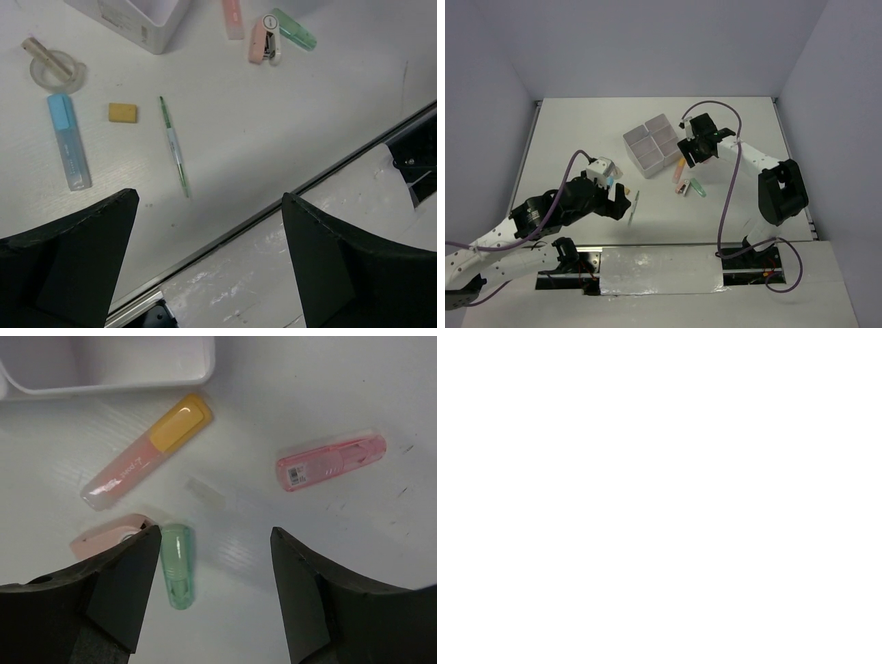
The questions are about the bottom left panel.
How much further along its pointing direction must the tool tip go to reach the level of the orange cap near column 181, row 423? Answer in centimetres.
about 7.7 cm
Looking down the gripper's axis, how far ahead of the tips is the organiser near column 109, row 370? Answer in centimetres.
about 10.4 cm
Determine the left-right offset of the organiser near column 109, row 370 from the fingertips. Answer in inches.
2.9 in to the left
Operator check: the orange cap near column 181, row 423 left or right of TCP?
left
